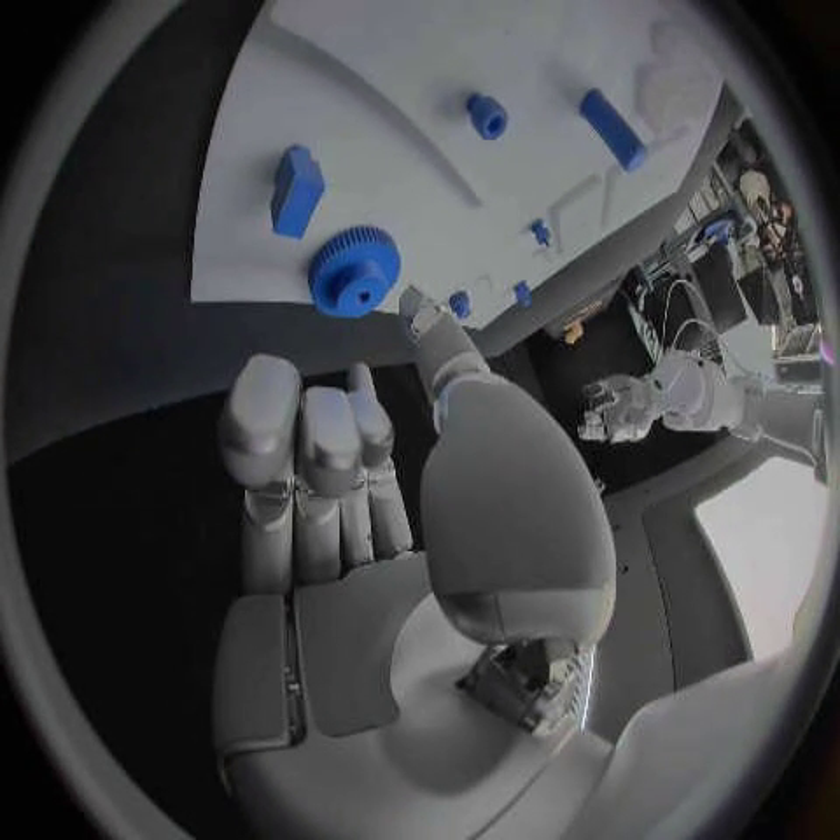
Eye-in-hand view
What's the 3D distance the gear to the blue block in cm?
6.3
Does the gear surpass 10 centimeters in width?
nope
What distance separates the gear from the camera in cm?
12.1
